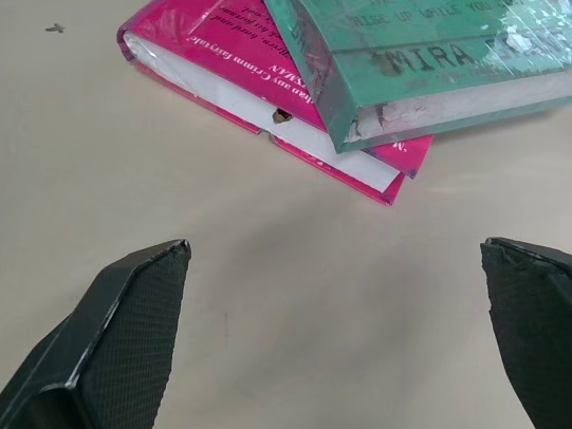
Q1. Please report the distance between the lens and the book at x=429, y=32. (in millimeters)
A1. 180 mm.

Q2. If I'm looking through this camera, how far away is pixel x=136, y=64? (in millimeters)
A2. 196 mm.

Q3. Find the depth of pixel x=202, y=145. (in millimeters)
A3. 183 mm.

Q4. Guess how far pixel x=519, y=64 is from the lens. (in millimeters)
A4. 182 mm.

Q5. From this vantage point, how far off is pixel x=157, y=360? (in millimeters)
A5. 85 mm.

